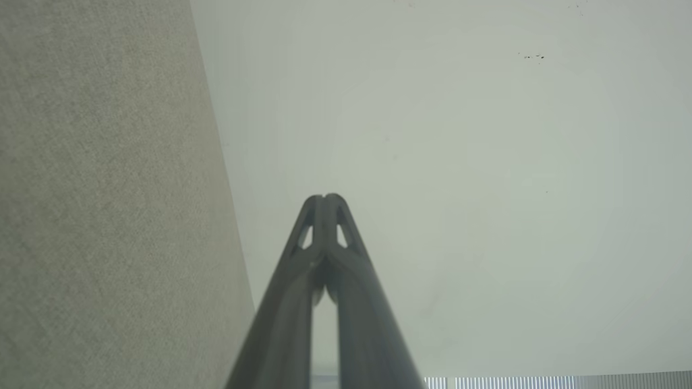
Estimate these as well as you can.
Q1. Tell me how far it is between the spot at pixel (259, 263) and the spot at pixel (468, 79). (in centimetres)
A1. 65.7 cm or so.

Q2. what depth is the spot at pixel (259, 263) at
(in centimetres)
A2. That's 87.0 cm.

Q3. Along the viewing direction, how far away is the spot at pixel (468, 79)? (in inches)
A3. Roughly 23.8 in from the viewpoint.

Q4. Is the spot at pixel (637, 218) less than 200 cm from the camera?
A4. yes

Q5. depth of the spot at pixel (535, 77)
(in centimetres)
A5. About 60.6 cm.

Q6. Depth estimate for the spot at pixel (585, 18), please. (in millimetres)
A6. Depth: 547 mm.

